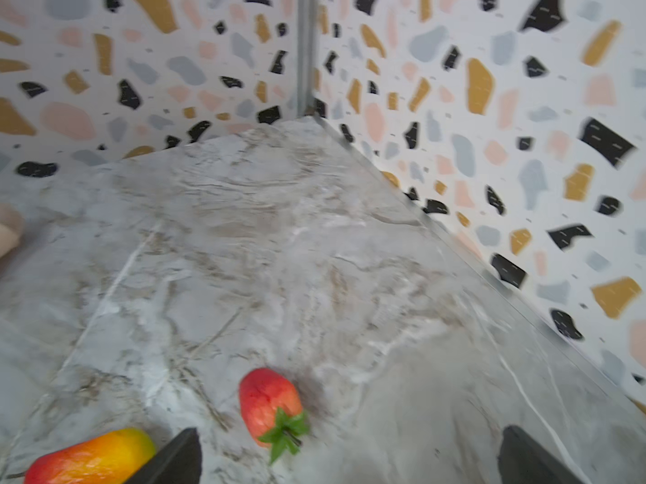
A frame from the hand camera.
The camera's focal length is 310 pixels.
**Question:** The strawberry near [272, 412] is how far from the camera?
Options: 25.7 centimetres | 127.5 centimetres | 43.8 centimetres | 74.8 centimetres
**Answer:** 25.7 centimetres

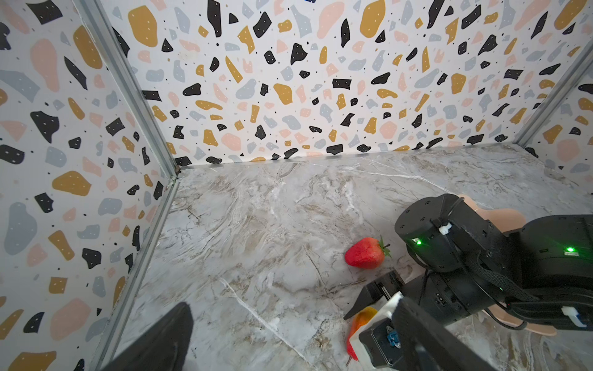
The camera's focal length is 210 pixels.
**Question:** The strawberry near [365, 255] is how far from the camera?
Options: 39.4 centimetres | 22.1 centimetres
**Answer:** 39.4 centimetres

